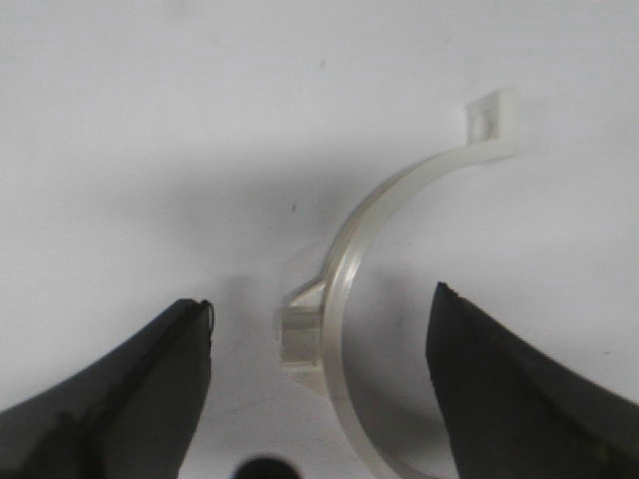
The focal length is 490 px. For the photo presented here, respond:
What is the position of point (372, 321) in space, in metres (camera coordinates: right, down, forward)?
(0.018, 0.035, 0.165)

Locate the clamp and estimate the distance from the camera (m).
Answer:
[342,284], 0.146 m

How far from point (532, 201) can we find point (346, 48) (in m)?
0.085

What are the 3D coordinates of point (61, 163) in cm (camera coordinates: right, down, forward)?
(-7.8, -1.6, 14.9)

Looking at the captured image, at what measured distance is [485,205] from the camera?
17.3cm

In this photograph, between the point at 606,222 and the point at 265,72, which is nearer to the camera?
the point at 265,72

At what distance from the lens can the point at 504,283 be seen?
17.4cm

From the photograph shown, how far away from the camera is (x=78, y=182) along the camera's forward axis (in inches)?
5.89

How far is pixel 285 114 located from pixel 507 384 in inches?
4.23

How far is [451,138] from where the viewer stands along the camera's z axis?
170mm

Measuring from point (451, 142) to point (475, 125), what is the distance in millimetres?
10

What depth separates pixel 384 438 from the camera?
16.3 cm

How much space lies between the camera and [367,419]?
163 mm

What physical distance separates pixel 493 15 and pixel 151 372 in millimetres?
159

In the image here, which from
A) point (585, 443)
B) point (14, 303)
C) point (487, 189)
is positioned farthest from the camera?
point (487, 189)

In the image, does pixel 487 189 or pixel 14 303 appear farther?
pixel 487 189

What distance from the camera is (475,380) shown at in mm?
98

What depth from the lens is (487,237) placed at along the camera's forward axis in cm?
17.3
